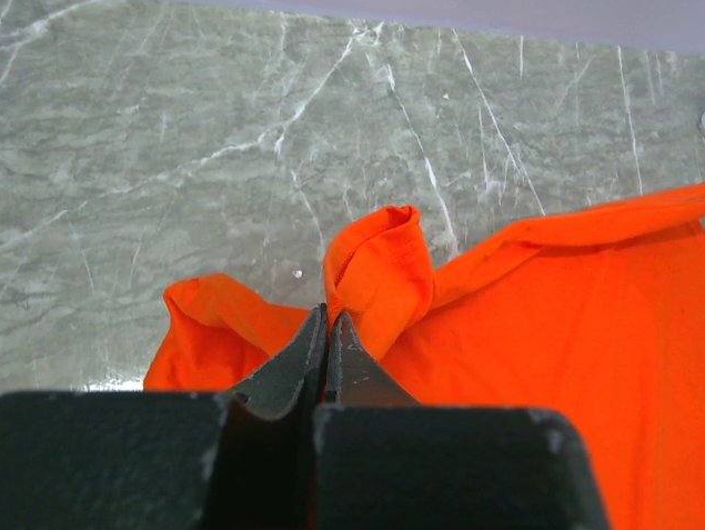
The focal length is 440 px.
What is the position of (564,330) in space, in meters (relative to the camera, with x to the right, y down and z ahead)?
(0.190, 0.059, 0.388)

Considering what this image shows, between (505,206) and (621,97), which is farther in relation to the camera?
(621,97)

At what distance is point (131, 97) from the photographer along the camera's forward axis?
358 mm

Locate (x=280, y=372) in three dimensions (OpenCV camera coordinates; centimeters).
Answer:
(-1.5, 2.2, 9.0)

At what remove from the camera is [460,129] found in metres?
0.441

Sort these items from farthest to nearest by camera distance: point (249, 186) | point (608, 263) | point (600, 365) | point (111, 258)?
point (608, 263)
point (600, 365)
point (249, 186)
point (111, 258)

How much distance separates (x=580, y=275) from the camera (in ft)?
1.350

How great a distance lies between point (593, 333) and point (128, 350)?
389mm

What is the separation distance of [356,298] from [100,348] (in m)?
0.198

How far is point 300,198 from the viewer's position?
1.211ft

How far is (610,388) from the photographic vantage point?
1.255 ft

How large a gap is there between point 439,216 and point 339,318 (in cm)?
28.4

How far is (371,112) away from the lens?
0.418m

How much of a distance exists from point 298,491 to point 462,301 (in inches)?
12.65

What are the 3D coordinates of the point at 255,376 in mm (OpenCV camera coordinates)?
(-20, 23, 89)

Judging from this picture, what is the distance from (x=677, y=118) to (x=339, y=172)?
45.9cm

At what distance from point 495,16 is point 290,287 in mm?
395

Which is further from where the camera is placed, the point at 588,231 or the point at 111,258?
the point at 588,231

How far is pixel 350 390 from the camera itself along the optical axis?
8.1cm

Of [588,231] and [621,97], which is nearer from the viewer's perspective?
[588,231]

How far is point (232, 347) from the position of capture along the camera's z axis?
12.10 inches

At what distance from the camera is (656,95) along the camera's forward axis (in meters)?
0.546

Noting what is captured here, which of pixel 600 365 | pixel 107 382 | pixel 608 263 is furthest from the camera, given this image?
pixel 608 263
